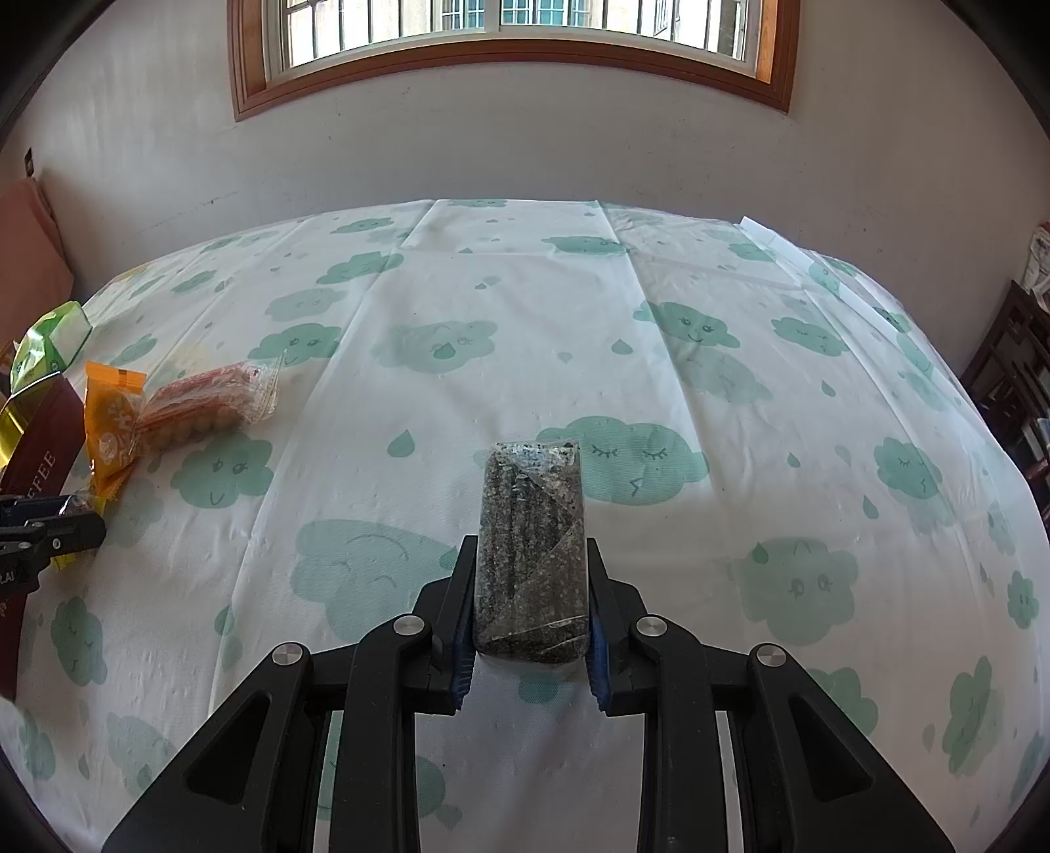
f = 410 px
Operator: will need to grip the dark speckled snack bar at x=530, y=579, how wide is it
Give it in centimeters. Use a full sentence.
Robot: The dark speckled snack bar at x=530, y=579 is roughly 2.5 centimeters across.
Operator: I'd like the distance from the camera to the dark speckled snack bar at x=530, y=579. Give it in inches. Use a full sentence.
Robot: Seen from the camera, the dark speckled snack bar at x=530, y=579 lies at a depth of 3.5 inches.
